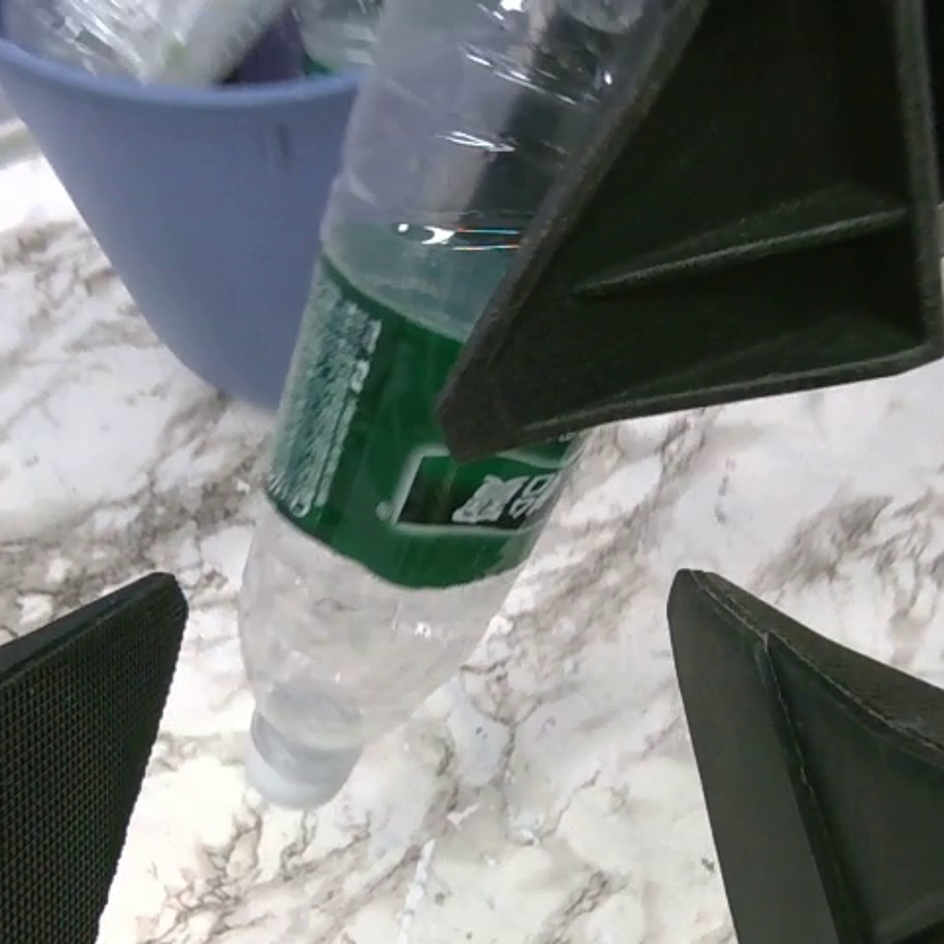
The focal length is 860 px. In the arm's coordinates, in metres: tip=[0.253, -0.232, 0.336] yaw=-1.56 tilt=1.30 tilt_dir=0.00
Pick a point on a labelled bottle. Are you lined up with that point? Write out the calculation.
Labelled bottle: pixel (398, 530)
Spot straight below the gripper: (423, 647)
Offset right in the picture ≈ -0.006 m
Offset up in the picture ≈ 0.017 m
Picture right, in the arm's axes = (cos(yaw), sin(yaw)) = (cos(-1.56), sin(-1.56)) = (0.011, -1.000)
Picture up, in the arm's axes = (-sin(yaw), cos(yaw)) = (1.000, 0.011)
Move = offset right × picture right + offset up × picture up = -0.006 × (0.011, -1.000) + 0.017 × (1.000, 0.011) = (0.017, 0.006) m
New position = tip + move = (0.253, -0.232) + (0.017, 0.006) = (0.270, -0.226) m
Distance to move = √(0.017² + 0.006²) = 0.018 m
Lined up (within 0.02 m)? 0.018 < 0.02, so yes
